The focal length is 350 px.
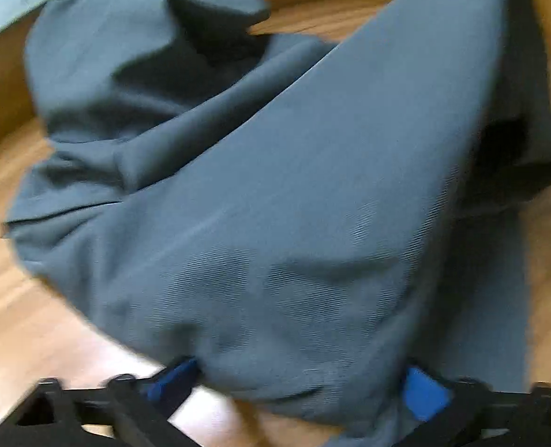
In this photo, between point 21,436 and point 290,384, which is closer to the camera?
point 21,436

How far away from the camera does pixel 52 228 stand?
0.724ft

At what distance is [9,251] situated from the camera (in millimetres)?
244

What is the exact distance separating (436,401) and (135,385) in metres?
0.096

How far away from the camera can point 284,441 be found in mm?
158

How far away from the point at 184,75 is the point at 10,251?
0.210 metres

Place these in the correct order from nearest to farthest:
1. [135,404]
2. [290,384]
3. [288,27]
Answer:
[135,404]
[290,384]
[288,27]

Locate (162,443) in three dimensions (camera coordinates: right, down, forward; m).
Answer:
(-0.026, 0.046, 0.062)

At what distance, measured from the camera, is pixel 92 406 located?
0.080m

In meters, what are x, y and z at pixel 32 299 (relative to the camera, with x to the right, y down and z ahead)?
(-0.187, 0.049, 0.218)

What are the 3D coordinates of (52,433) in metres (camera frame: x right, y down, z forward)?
(-0.052, 0.045, 0.057)

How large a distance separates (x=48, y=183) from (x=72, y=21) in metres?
0.168

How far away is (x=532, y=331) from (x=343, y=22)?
407 millimetres

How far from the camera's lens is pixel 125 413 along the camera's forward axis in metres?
0.074

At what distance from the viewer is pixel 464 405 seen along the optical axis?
0.074 m

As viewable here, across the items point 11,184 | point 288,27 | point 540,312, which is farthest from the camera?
point 288,27

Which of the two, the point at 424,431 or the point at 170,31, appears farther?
the point at 170,31

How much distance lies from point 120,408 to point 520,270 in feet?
0.786

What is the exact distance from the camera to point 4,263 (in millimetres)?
239

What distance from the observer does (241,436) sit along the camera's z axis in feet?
0.533

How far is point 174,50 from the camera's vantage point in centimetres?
24.7
